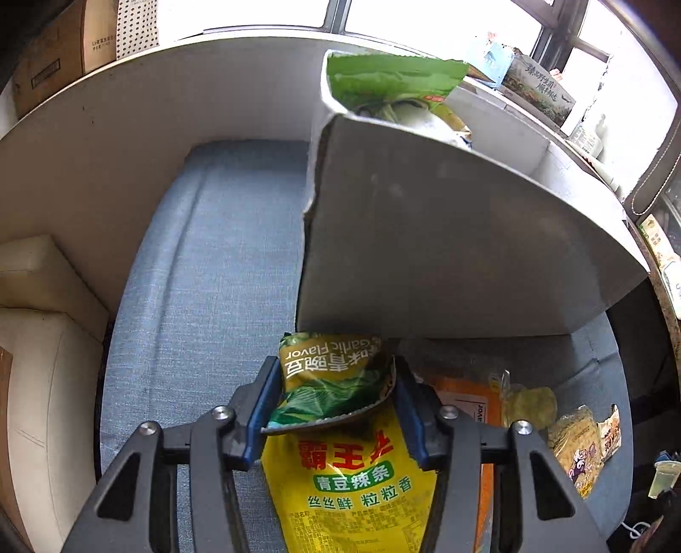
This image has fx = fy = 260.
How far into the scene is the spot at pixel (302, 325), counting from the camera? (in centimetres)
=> 14.1 centimetres
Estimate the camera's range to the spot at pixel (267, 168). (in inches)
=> 8.8 inches
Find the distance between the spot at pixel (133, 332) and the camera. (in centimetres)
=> 12.4 centimetres
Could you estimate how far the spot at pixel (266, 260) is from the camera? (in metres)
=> 0.168 metres
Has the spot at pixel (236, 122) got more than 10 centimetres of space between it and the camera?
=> yes
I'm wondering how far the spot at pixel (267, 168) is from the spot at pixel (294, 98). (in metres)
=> 0.093 metres
